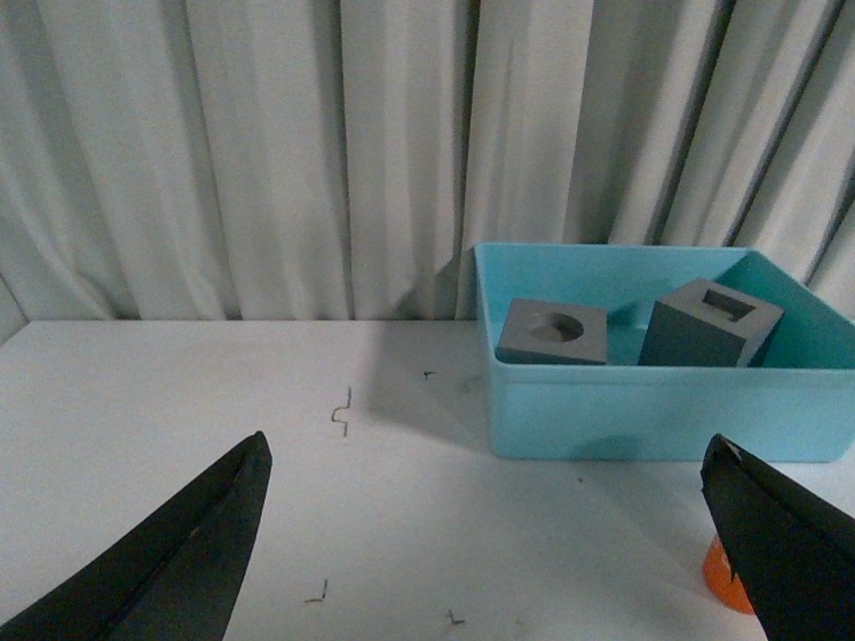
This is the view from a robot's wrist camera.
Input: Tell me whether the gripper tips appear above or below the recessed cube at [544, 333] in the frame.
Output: Below.
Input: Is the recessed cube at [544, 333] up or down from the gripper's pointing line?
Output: down
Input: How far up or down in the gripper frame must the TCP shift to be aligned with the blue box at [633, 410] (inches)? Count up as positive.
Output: -7.7
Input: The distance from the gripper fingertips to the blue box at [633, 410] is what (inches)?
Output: 13.9
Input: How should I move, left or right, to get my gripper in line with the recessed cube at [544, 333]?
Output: right
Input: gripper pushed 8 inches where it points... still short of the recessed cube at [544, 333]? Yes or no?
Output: Yes.
